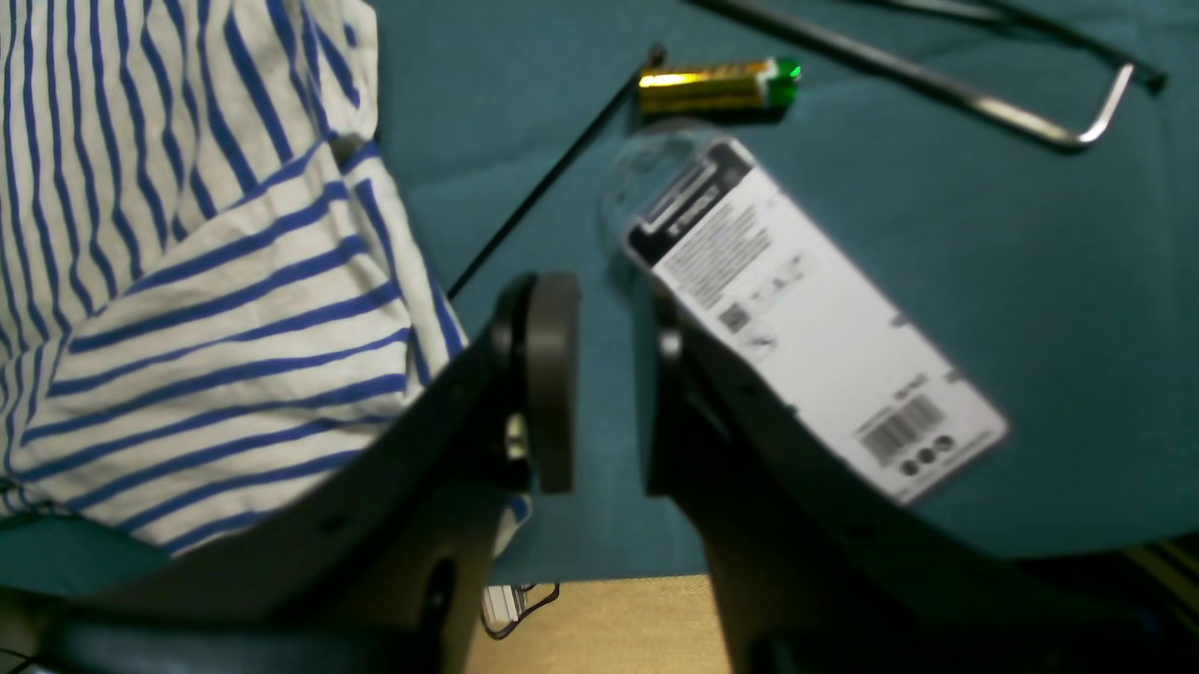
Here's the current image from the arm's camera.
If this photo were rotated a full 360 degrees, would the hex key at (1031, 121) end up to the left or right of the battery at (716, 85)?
right
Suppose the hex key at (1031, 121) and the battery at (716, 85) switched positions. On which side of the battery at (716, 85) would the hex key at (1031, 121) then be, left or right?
left
